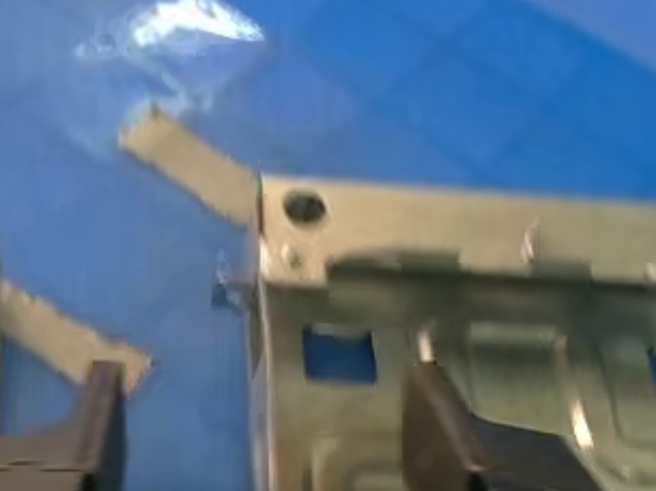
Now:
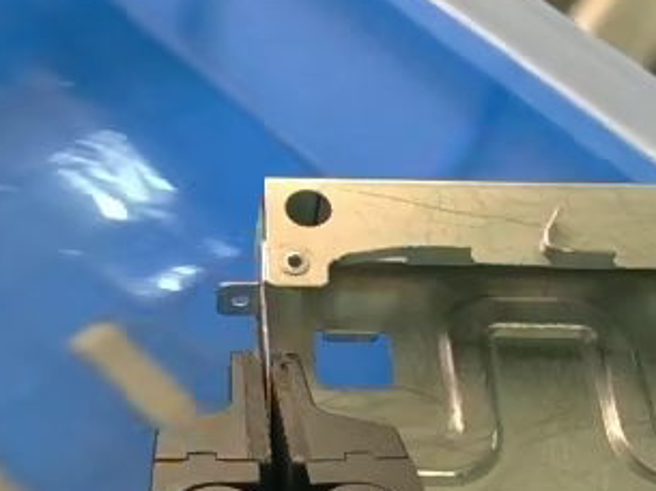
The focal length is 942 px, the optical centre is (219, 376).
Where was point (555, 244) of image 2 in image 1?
moved
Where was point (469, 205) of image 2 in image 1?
moved
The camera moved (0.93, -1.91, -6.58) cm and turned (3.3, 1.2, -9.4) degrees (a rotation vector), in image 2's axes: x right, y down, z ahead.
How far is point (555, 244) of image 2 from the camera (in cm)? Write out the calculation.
Match in image 1: it moved, so can't triangulate
Depth by eye ≈ 17.4 cm
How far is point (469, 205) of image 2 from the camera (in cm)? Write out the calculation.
Match in image 1: it moved, so can't triangulate
Depth by eye ≈ 17.8 cm
